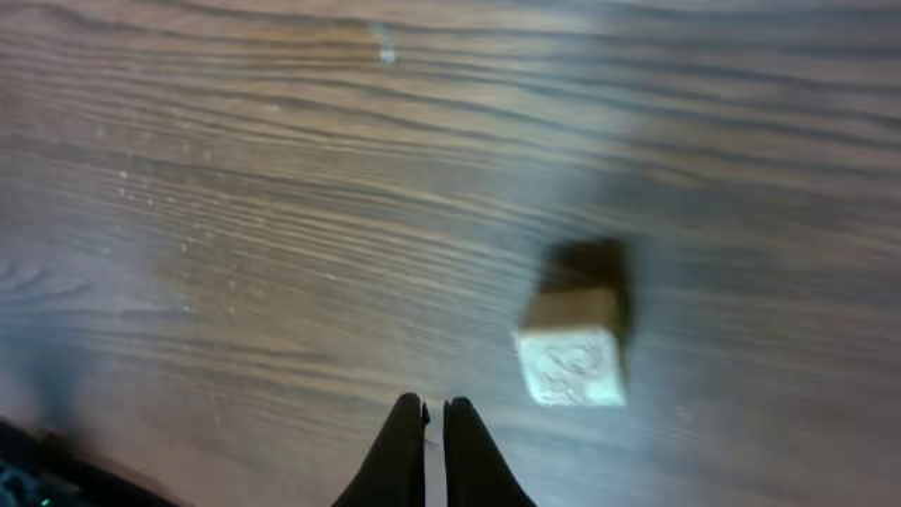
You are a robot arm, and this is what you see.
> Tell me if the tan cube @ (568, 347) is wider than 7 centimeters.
no
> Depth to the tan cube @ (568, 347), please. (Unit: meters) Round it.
0.14 meters
